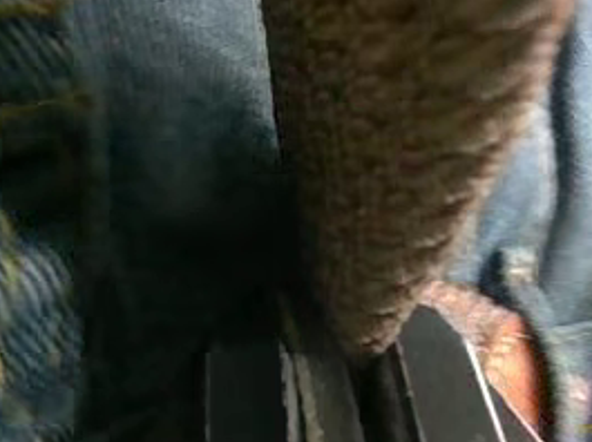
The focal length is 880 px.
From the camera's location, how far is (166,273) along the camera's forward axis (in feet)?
0.286

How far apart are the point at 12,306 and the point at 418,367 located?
0.111ft

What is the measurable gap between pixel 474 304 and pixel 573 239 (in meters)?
0.041

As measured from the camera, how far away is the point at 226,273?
0.090 metres

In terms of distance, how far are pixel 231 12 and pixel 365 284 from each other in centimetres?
3.8

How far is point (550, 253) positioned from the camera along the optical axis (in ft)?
0.534

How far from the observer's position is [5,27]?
7.5 cm

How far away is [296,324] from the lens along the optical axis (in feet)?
0.274

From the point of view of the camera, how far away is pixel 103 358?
8.0 cm

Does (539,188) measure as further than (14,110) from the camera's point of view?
Yes

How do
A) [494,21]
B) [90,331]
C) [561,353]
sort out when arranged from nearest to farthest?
[494,21], [90,331], [561,353]

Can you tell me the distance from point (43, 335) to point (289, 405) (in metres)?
0.022

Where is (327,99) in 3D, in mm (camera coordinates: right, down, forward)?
(2, -8, 62)

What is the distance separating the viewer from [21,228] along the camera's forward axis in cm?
7.4

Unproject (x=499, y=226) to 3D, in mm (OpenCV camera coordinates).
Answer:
(33, 1, 146)

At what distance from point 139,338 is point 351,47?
0.129ft

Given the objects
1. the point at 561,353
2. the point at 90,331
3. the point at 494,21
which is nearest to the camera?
the point at 494,21

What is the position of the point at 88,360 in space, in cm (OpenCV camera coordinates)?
(-1.9, 1.3, 7.8)

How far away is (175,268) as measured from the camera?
0.088 metres

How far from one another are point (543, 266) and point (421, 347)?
0.298 ft

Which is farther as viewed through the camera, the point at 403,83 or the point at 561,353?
the point at 561,353

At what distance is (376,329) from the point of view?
0.076 m

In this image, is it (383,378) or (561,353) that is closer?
(383,378)
